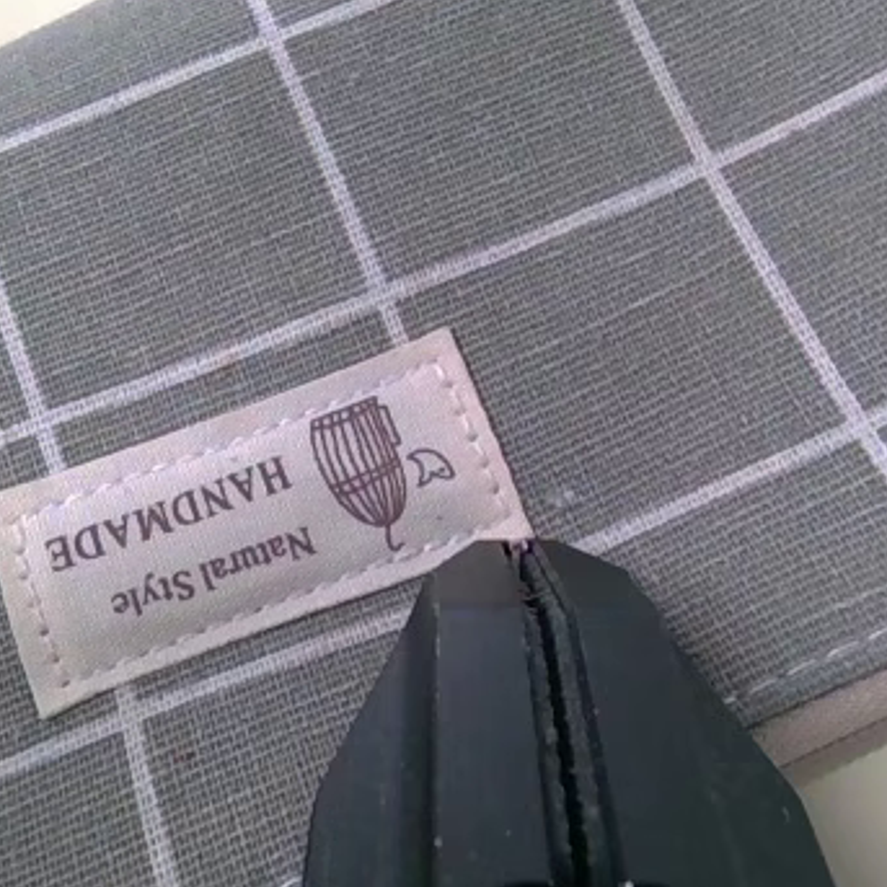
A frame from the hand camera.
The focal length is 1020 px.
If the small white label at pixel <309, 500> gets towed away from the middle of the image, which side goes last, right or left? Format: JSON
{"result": "right"}

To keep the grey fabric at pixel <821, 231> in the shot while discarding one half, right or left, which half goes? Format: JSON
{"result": "left"}

